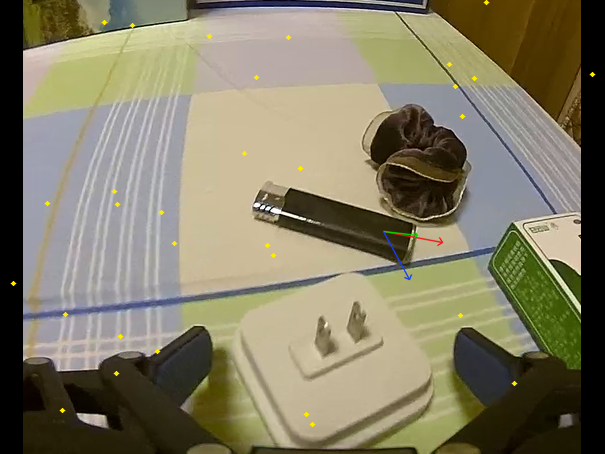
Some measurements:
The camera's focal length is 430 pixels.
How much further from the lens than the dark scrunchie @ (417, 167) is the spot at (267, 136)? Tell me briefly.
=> Around 6.0 cm deeper.
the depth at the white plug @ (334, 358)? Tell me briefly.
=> Close to 13.3 cm.
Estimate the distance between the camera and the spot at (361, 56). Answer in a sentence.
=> The depth is 35.7 cm.
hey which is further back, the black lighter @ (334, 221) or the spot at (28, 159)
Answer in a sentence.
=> The more distant is the spot at (28, 159).
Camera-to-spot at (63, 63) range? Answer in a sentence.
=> It's 33.5 cm away.
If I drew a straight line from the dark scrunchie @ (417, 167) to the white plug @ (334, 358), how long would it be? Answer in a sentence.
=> The distance is about 11.3 cm.
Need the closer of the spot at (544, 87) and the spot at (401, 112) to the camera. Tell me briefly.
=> the spot at (401, 112)
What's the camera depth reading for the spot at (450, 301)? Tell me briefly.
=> 19.1 cm, roughly.
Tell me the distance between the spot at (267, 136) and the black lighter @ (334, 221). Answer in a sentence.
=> It comes to 8.8 cm.
